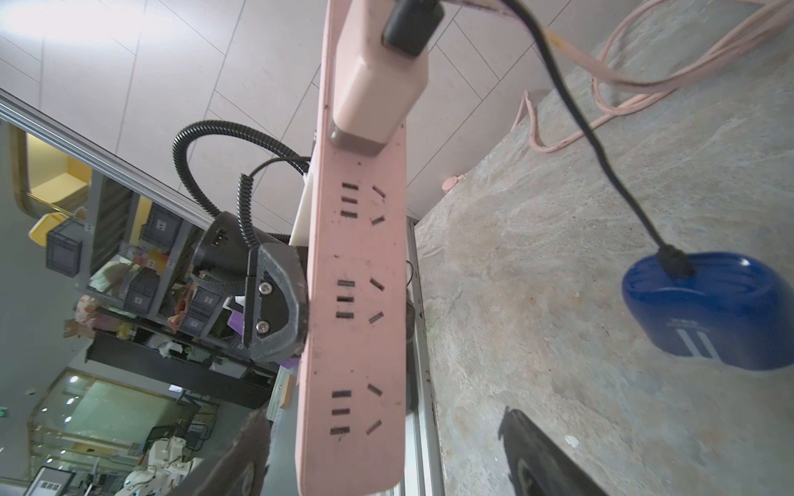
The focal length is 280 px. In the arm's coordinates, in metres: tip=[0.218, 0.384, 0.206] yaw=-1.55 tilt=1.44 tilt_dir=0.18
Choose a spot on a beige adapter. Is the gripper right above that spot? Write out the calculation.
Beige adapter: pixel (379, 78)
Going straight down, the gripper lands: below the picture
Error right in the picture ≈ 0.062 m
Error up in the picture ≈ 0.067 m
Picture right, in the arm's axes = (cos(yaw), sin(yaw)) = (cos(-1.55), sin(-1.55)) = (0.021, -1.000)
Picture up, in the arm's axes = (-sin(yaw), cos(yaw)) = (1.000, 0.021)
Move = error right × picture right + error up × picture up = 0.062 × (0.021, -1.000) + 0.067 × (1.000, 0.021) = (0.068, -0.061) m
New position = tip + move = (0.218, 0.384) + (0.068, -0.061) = (0.286, 0.323) m
Distance to move = √(0.068² + (-0.061)²) = 0.091 m
Lined up (within 0.02 m)? 0.091 ≥ 0.02, so no
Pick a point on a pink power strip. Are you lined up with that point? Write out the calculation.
Pink power strip: pixel (351, 404)
Going straight down, the gripper lands: below the picture
Error right in the picture ≈ -0.017 m
Error up in the picture ≈ 0.010 m
Picture right, in the arm's axes = (cos(yaw), sin(yaw)) = (cos(-1.55), sin(-1.55)) = (0.021, -1.000)
Picture up, in the arm's axes = (-sin(yaw), cos(yaw)) = (1.000, 0.021)
Move = error right × picture right + error up × picture up = -0.017 × (0.021, -1.000) + 0.010 × (1.000, 0.021) = (0.010, 0.017) m
New position = tip + move = (0.218, 0.384) + (0.010, 0.017) = (0.228, 0.401) m
Distance to move = √(0.010² + 0.017²) = 0.01972 m
Lined up (within 0.02 m)? 0.01972 < 0.02, so yes
